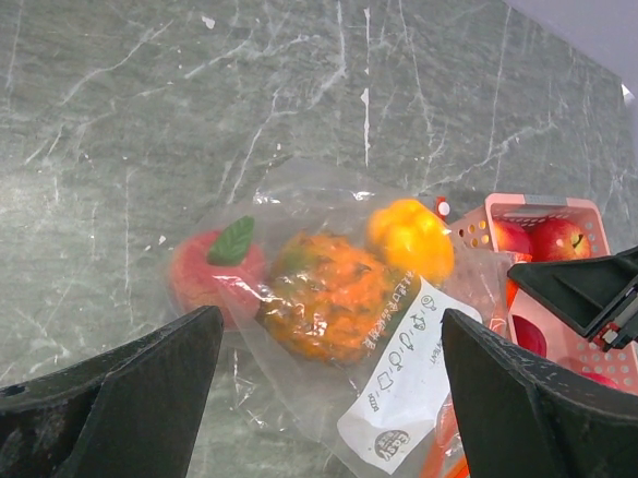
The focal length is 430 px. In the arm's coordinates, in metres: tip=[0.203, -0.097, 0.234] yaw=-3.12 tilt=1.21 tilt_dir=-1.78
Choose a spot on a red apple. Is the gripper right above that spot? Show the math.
Red apple: at (558, 239)
Where the gripper would land: (202, 355)
Gap right in the picture ~ 0.375 m
Gap up in the picture ~ 0.145 m
Picture right, in the arm's axes = (cos(yaw), sin(yaw)) = (cos(-3.12), sin(-3.12)) = (-1.000, -0.022)
Picture up, in the arm's axes = (-sin(yaw), cos(yaw)) = (0.022, -1.000)
Move = gap right * picture right + gap up * picture up = 0.375 * (-1.000, -0.022) + 0.145 * (0.022, -1.000) = (-0.372, -0.153) m
Target = tip + move = (0.203, -0.097) + (-0.372, -0.153) = (-0.169, -0.250) m
Length of the move = sqrt((-0.372)**2 + (-0.153)**2) = 0.402 m
Lined up (within 0.02 m)? 0.402 >= 0.02, so no
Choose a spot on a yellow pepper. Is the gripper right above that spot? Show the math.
Yellow pepper: at (406, 234)
Where the gripper would land: (202, 355)
Gap right in the picture ~ 0.127 m
Gap up in the picture ~ 0.095 m
Picture right, in the arm's axes = (cos(yaw), sin(yaw)) = (cos(-3.12), sin(-3.12)) = (-1.000, -0.022)
Picture up, in the arm's axes = (-sin(yaw), cos(yaw)) = (0.022, -1.000)
Move = gap right * picture right + gap up * picture up = 0.127 * (-1.000, -0.022) + 0.095 * (0.022, -1.000) = (-0.125, -0.098) m
Target = tip + move = (0.203, -0.097) + (-0.125, -0.098) = (0.078, -0.195) m
Length of the move = sqrt((-0.125)**2 + (-0.098)**2) = 0.159 m
Lined up (within 0.02 m)? 0.159 >= 0.02, so no
